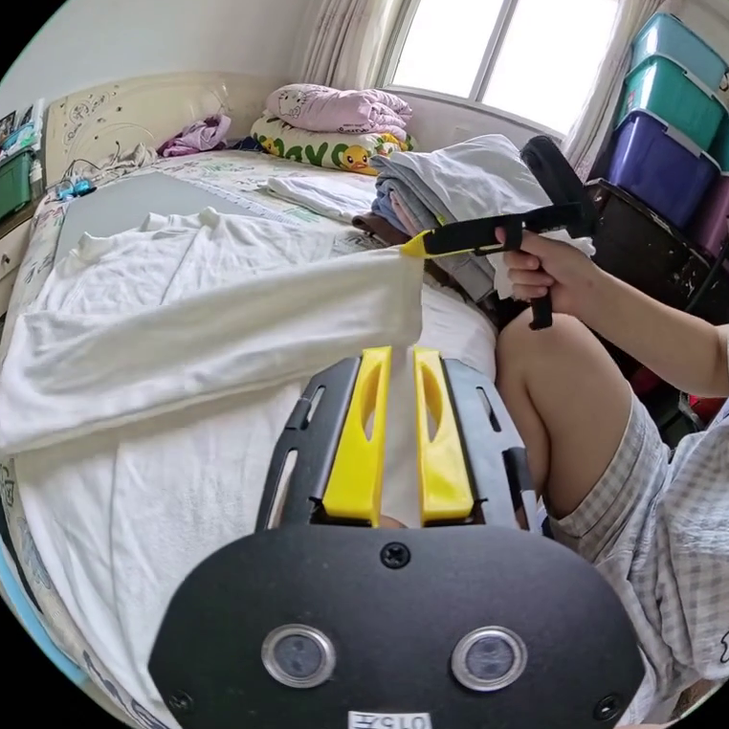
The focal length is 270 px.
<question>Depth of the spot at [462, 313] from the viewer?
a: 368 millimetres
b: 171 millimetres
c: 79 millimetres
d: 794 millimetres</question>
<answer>a</answer>
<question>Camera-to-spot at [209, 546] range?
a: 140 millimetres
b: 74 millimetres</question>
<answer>a</answer>
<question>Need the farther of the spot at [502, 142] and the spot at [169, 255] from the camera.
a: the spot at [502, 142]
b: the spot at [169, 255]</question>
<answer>a</answer>
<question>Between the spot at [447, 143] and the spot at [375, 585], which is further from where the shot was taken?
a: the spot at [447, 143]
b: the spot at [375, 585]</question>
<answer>a</answer>
